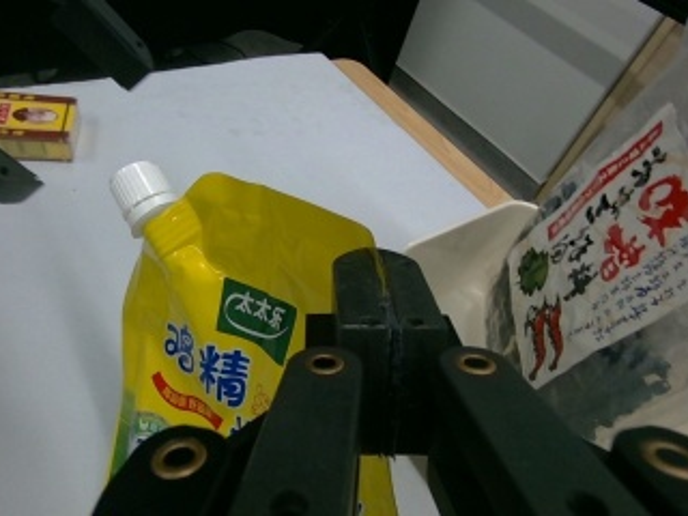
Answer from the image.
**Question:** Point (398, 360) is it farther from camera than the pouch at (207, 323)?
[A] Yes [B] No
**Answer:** B

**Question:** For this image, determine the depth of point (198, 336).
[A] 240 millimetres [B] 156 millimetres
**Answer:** B

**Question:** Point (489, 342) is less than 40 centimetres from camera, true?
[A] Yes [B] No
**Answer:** A

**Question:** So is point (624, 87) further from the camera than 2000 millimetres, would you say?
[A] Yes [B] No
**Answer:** B

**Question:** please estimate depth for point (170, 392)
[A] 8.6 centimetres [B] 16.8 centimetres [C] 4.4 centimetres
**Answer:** B

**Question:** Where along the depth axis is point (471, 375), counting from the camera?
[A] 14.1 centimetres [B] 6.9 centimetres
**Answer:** B

